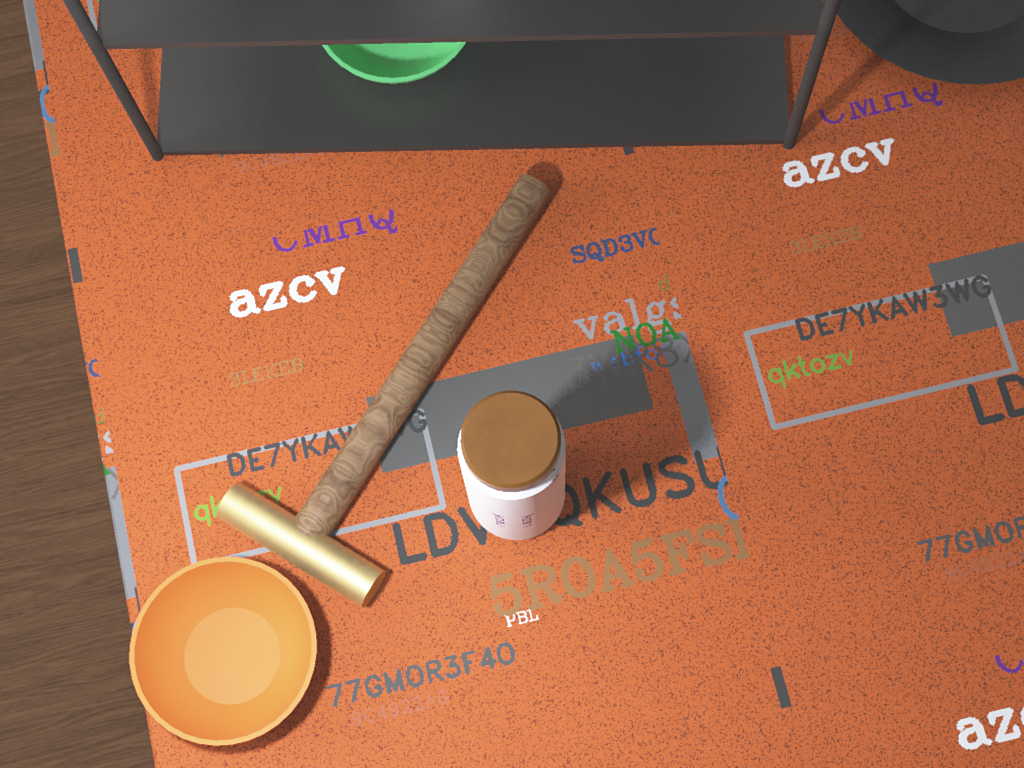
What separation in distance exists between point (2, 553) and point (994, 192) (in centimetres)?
107.4

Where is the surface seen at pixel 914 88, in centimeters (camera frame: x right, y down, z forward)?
(27.6, -20.2, 114.0)

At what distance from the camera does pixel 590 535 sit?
3.472 feet

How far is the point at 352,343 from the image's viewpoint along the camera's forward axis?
1.10 m

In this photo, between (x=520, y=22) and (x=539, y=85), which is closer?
(x=520, y=22)

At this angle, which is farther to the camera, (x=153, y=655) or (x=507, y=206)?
(x=507, y=206)

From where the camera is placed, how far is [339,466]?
3.445ft

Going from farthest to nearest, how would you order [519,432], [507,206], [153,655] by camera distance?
[507,206] → [153,655] → [519,432]

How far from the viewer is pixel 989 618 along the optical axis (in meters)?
1.04

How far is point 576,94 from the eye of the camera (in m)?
1.14

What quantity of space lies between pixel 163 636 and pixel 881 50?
613mm

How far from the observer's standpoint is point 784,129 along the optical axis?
1.13 metres

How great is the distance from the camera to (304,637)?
102.3 cm

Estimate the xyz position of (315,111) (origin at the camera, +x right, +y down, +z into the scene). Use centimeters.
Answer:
(-13.5, -18.7, 114.2)

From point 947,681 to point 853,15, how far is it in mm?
453

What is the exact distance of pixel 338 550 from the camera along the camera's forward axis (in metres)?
1.04

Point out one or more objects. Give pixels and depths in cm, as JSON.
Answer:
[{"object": "bowl", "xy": [223, 651], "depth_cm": 104.0}]

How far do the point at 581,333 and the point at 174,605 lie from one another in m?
0.31
